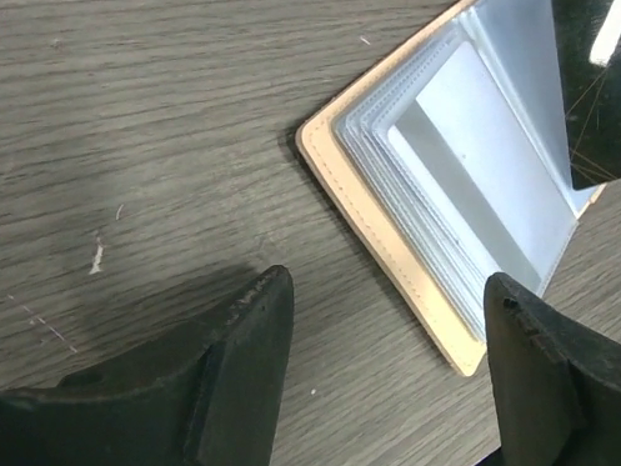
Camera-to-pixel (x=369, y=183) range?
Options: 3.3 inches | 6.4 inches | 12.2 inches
6.4 inches
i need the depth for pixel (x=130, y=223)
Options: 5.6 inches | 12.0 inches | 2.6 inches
5.6 inches
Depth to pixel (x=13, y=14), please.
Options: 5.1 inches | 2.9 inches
5.1 inches
